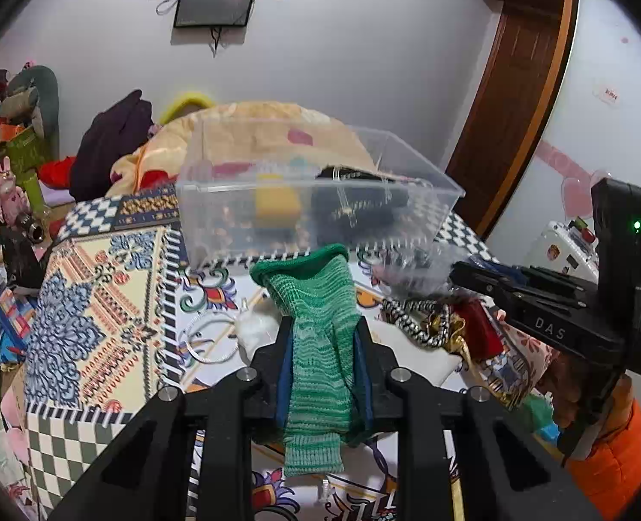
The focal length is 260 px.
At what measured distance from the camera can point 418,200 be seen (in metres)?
0.220

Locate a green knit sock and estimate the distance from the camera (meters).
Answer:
(313, 320), 0.118 meters

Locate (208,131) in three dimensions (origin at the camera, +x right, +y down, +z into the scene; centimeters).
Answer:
(-12.7, -14.6, 25.3)

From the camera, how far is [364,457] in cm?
12.0

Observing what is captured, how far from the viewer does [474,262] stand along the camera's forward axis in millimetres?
188

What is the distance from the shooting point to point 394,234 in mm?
248

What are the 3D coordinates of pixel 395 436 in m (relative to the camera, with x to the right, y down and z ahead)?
(0.046, 0.109, 0.131)

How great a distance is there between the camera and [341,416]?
0.090 meters

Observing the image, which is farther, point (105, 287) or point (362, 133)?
point (362, 133)

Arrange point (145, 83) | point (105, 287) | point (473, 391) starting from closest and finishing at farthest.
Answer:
point (473, 391) < point (105, 287) < point (145, 83)

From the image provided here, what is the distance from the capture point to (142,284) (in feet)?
0.567

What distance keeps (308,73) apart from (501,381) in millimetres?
1679

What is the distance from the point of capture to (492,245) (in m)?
1.281

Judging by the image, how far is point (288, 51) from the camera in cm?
115.0

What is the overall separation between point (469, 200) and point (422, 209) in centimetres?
215.4

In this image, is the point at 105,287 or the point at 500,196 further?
the point at 500,196

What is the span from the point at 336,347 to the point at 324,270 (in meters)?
0.045
